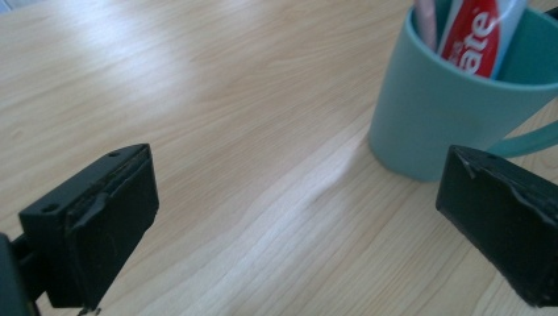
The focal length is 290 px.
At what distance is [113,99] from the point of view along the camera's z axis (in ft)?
0.831

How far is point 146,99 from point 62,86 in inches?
3.25

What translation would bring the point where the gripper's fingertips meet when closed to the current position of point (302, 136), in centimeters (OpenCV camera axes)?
(1.4, -1.3, 12.8)

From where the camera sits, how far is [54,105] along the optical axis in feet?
0.809

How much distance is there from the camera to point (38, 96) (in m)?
0.252

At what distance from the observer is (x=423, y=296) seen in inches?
6.73

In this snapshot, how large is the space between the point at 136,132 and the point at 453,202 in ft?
0.745

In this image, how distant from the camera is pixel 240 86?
0.874 feet

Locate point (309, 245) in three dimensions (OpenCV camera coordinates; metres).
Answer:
(0.020, 0.057, 0.186)

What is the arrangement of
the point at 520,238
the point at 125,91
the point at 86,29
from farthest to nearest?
the point at 86,29 > the point at 125,91 > the point at 520,238

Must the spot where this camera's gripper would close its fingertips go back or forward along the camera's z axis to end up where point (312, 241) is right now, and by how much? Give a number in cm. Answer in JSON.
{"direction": "forward", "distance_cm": 8.0}

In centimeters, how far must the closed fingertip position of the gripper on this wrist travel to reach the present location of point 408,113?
10.1

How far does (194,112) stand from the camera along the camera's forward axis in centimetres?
24.7

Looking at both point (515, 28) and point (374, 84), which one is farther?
point (374, 84)

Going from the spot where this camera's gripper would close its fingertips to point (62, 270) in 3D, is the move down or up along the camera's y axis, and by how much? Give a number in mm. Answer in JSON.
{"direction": "down", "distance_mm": 27}

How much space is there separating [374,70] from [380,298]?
0.686ft

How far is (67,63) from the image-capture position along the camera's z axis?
0.278 m

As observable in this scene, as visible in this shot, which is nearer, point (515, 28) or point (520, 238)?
point (520, 238)

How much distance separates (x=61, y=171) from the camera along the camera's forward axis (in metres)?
0.211

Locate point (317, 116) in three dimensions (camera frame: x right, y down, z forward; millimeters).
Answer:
(34, -36, 248)

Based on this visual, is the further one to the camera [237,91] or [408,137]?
[237,91]

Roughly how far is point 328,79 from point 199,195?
0.534ft

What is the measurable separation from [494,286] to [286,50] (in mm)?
260

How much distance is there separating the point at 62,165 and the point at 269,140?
15.8 cm

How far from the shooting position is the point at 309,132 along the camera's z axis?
238 millimetres

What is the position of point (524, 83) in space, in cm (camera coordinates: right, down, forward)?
(15.1, -4.6, 17.5)

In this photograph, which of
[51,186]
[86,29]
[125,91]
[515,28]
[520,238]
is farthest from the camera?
[86,29]
